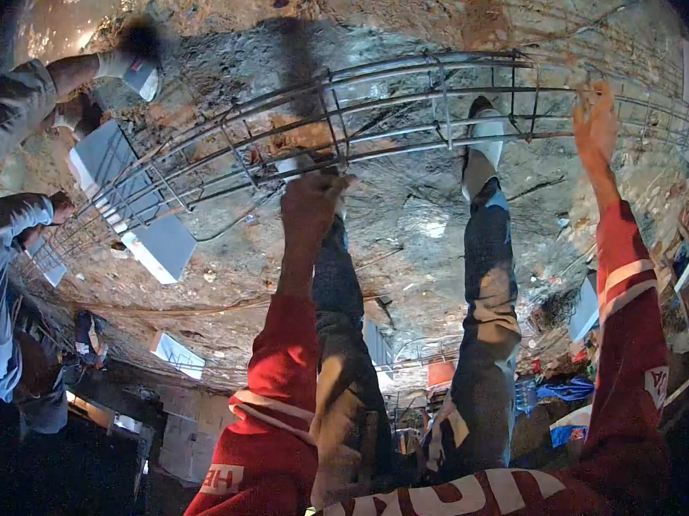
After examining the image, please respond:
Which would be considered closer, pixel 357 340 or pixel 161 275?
pixel 357 340

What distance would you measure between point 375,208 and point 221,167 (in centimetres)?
49.9

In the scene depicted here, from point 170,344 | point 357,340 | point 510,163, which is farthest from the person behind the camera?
point 170,344

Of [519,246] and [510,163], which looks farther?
[519,246]

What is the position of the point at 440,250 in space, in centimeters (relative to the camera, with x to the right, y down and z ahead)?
(37.2, -2.6, 98.3)

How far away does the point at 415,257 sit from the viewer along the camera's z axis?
3.337ft

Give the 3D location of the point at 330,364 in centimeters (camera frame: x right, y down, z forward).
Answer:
(-2.6, 19.9, 46.3)

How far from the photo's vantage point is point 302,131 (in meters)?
0.654

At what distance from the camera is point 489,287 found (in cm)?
46.8

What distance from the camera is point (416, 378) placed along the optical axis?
2243 millimetres

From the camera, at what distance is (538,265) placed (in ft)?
3.252

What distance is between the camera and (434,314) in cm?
135.4

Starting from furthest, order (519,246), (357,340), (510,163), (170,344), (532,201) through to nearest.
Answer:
(170,344), (519,246), (532,201), (510,163), (357,340)

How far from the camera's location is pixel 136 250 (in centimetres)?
71.8

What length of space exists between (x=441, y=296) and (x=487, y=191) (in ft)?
2.529

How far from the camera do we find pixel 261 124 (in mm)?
628

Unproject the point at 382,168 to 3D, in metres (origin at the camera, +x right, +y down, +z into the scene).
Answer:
(0.109, -0.255, 0.719)

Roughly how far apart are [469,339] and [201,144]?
0.839 m

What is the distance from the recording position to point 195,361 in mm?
1866

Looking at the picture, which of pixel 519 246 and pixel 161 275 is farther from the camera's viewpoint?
pixel 519 246

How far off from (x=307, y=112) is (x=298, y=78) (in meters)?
0.095

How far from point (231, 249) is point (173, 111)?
0.587 m

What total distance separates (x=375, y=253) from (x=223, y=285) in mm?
770
